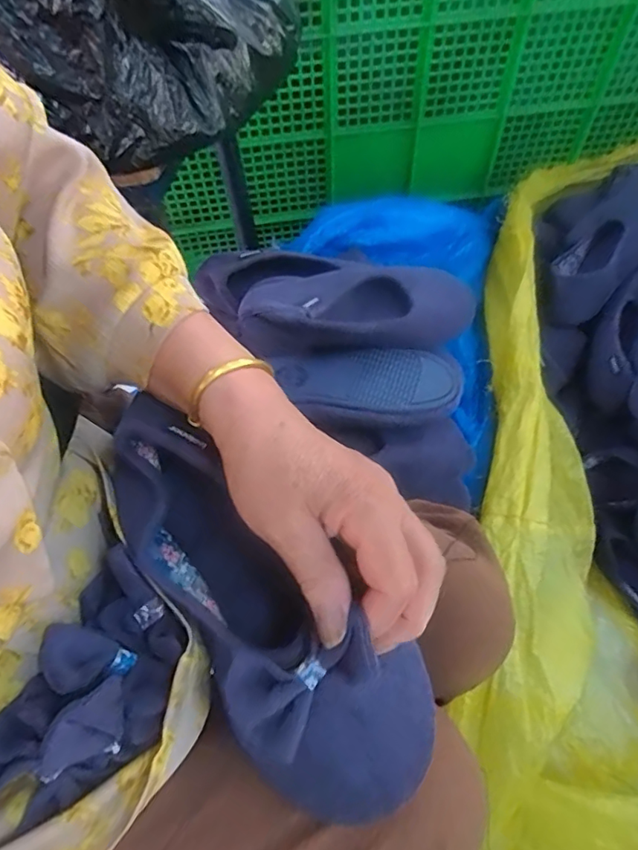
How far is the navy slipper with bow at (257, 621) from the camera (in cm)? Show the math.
Opposite edges: (114, 468), (424, 775)
Physical size ~ 22.6 cm
Size in the image = sqrt((424 - 114)**2 + (775 - 468)**2) = 436 px
Focal length ~ 540 px
Distance = focal length * physical size / size in the image = 540 * 22.6 / 436 = 28.0 cm
